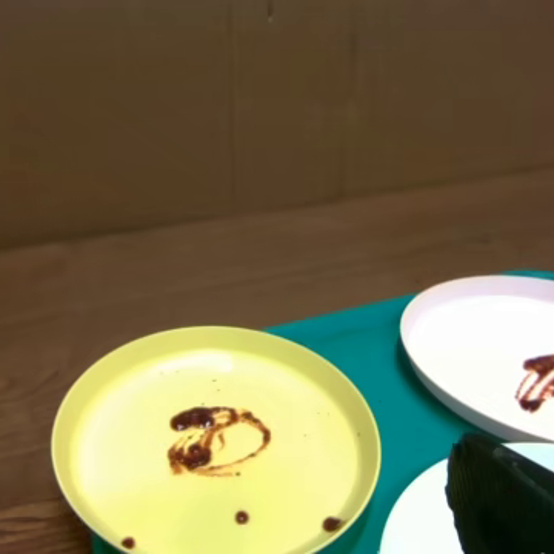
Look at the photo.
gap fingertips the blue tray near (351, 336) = 0.316 meters.
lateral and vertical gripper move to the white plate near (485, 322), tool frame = Right 0.215 meters and down 0.129 meters.
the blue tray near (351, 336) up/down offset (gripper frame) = Down 0.140 meters.
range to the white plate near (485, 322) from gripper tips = 0.362 meters.
